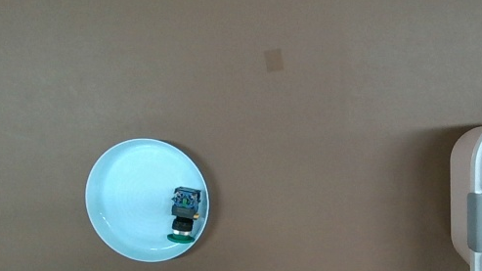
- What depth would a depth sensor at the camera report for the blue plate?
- About 57.2 centimetres.
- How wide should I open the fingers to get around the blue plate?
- About 18.8 centimetres.
